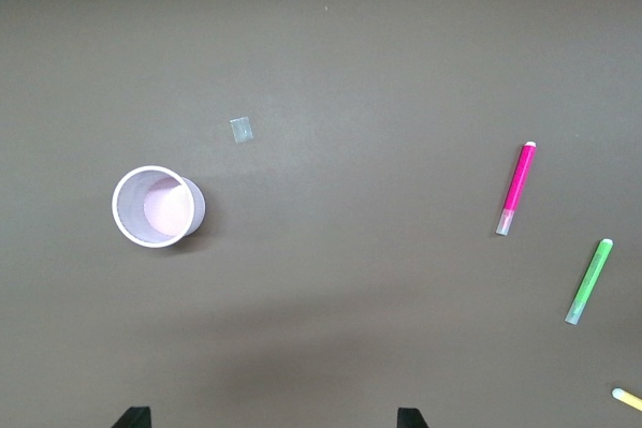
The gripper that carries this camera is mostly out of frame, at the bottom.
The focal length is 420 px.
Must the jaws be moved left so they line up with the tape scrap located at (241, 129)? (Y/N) Y.
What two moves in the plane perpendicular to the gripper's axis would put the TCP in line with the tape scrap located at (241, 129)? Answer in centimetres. Left by 7.0 centimetres, up by 19.9 centimetres.
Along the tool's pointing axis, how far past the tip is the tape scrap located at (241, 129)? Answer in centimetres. 39.7 centimetres.
